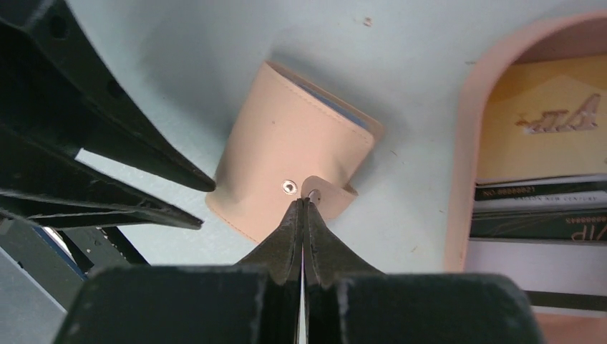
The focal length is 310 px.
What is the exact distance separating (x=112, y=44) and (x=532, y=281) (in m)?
0.296

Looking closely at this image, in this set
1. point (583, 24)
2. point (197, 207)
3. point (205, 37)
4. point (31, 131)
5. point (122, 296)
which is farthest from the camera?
point (197, 207)

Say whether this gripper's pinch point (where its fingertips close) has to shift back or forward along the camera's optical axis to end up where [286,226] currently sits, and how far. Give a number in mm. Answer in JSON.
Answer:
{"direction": "back", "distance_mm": 40}

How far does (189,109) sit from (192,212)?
0.263ft

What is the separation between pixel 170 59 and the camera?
0.189m

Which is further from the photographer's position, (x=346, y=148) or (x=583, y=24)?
(x=346, y=148)

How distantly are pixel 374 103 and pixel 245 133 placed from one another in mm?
75

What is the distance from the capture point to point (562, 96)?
14.0cm

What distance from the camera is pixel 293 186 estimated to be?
7.03 inches

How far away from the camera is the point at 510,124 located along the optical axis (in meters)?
0.147

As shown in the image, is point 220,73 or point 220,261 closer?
point 220,73

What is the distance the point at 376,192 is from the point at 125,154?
147 mm

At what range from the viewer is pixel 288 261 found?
0.079 meters

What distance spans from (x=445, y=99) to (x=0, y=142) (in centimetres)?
18.9

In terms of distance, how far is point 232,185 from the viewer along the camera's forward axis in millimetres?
194

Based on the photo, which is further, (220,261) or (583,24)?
(220,261)

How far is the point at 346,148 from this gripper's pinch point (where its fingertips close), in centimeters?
3.8

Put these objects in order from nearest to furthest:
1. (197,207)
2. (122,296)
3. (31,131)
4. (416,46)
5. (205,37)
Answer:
1. (122,296)
2. (31,131)
3. (416,46)
4. (205,37)
5. (197,207)

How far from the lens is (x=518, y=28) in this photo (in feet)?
0.481

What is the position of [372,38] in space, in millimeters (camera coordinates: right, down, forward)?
(35, -70, 161)

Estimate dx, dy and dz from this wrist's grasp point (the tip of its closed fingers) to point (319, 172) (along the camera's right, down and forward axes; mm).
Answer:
(9, -17, 20)

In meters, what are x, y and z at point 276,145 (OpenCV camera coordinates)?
(-0.016, -0.015, 0.173)

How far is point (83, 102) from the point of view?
129 millimetres

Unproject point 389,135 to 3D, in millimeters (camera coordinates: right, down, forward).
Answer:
(49, -22, 180)

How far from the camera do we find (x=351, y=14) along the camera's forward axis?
15.9 centimetres

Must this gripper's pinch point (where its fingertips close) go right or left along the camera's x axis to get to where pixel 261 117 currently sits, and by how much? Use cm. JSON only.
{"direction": "left", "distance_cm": 2.3}

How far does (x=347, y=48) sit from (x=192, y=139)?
11.7 centimetres
